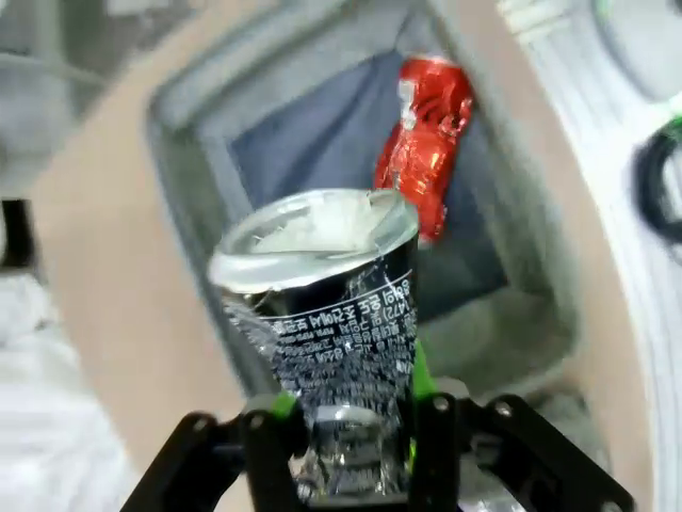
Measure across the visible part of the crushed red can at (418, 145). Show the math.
Actual span ≈ 4.6 cm
Edges: (388, 138), (455, 154)
Apparent span = √((455 − 388)² + (154 − 138)²) = 69 px
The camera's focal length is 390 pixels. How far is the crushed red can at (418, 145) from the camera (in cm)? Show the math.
Depth = focal length × actual span / apparent span = 390 × 4.6 / 69 = 26.0 cm
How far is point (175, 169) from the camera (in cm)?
26.9
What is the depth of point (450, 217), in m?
0.278
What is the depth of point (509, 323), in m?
0.265
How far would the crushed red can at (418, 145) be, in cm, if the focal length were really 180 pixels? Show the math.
Depth = focal length × actual span / apparent span = 180 × 4.6 / 69 = 12.0 cm
